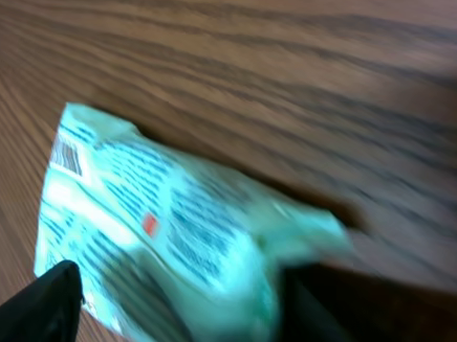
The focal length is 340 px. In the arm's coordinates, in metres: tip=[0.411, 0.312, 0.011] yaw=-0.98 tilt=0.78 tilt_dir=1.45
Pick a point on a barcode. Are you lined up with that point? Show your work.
Barcode: pixel (65, 154)
Spot straight below the gripper: (181, 278)
Error right in the picture ≈ -0.061 m
Error up in the picture ≈ 0.036 m
Picture right, in the arm's axes = (cos(yaw), sin(yaw)) = (cos(-0.98), sin(-0.98)) = (0.557, -0.830)
Picture up, in the arm's axes = (-sin(yaw), cos(yaw)) = (0.830, 0.557)
Move = error right × picture right + error up × picture up = -0.061 × (0.557, -0.830) + 0.036 × (0.830, 0.557) = (-0.004, 0.071) m
New position = tip + move = (0.411, 0.312) + (-0.004, 0.071) = (0.407, 0.383) m
Length of the move = √((-0.004)² + 0.071²) = 0.071 m
Lined up (within 0.02 m)? 0.071 ≥ 0.02, so no
